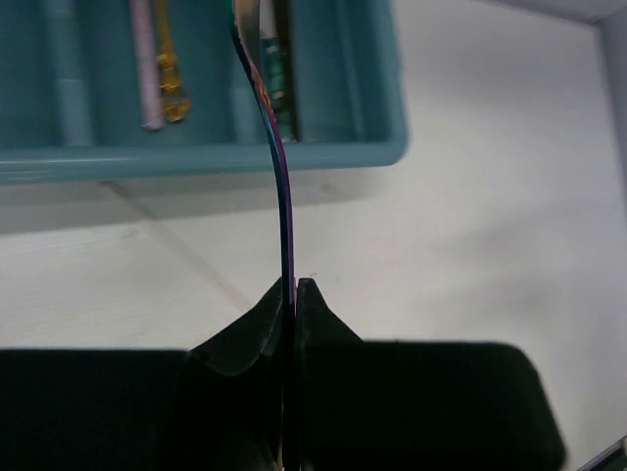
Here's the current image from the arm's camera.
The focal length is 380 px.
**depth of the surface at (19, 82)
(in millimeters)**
281 millimeters

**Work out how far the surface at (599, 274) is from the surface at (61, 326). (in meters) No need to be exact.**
0.75 meters

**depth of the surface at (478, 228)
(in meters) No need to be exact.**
0.50 meters

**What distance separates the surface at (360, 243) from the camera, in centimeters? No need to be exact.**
42 centimeters

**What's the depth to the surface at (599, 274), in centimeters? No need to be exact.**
63 centimeters

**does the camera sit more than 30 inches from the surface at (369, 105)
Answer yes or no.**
no

